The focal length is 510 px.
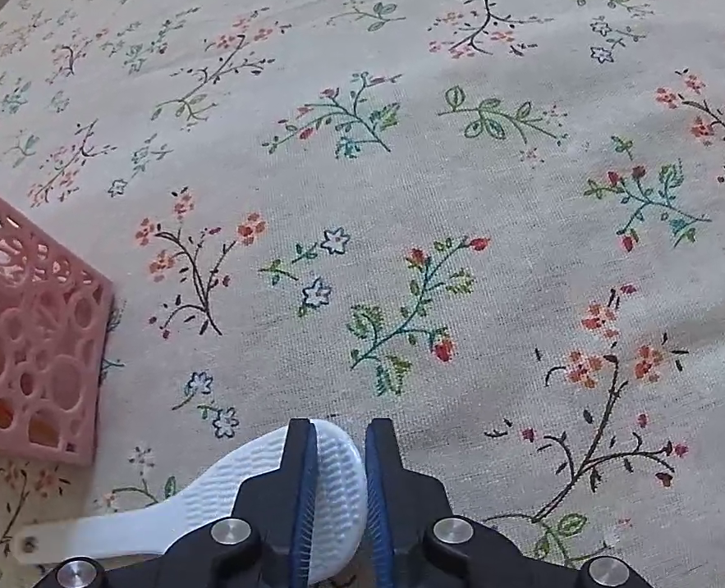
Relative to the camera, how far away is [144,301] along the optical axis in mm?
166

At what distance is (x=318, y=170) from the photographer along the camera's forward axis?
0.17m

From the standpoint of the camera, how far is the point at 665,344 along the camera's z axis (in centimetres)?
12.6

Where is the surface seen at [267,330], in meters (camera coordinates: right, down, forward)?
(-0.029, 0.011, 0.152)

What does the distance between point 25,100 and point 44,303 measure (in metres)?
0.21

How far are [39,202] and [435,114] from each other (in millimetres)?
183

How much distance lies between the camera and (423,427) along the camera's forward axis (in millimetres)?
132

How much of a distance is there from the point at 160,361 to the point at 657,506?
0.16 meters

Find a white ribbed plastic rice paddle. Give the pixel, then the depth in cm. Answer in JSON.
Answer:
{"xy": [333, 500], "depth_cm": 11.3}

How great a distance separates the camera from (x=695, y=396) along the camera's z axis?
0.389ft

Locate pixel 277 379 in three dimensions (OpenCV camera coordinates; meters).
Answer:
(-0.025, 0.025, 0.146)

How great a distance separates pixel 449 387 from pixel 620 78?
134mm

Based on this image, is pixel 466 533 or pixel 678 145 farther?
pixel 678 145

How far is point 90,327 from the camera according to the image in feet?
0.51

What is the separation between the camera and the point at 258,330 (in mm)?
153

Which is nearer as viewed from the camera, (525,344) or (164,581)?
(164,581)

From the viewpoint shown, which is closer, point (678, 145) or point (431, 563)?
point (431, 563)

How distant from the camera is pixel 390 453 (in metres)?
0.10
